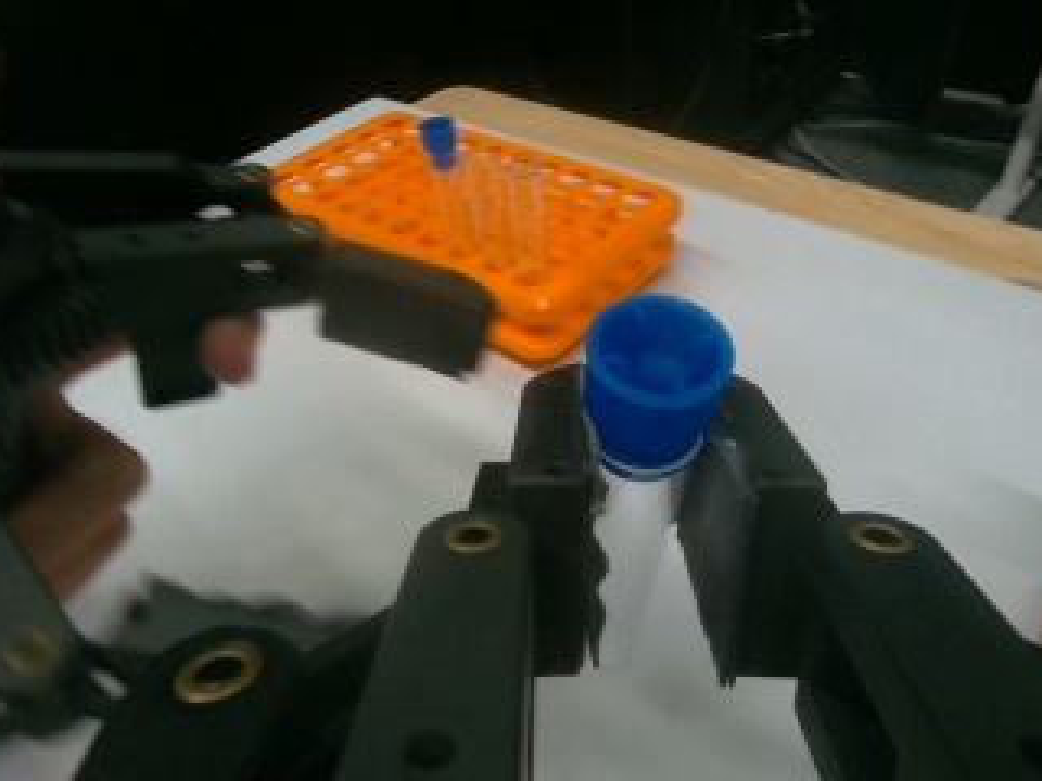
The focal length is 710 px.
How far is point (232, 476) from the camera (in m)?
0.322
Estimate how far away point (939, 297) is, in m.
0.375
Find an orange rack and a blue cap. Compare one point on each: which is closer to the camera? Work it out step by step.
Orange rack: at (356, 183), depth ~ 43.4 cm
Blue cap: at (659, 349), depth ~ 7.4 cm
Depths: 7.4 < 43.4
Closer: blue cap
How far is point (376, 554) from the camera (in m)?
0.285
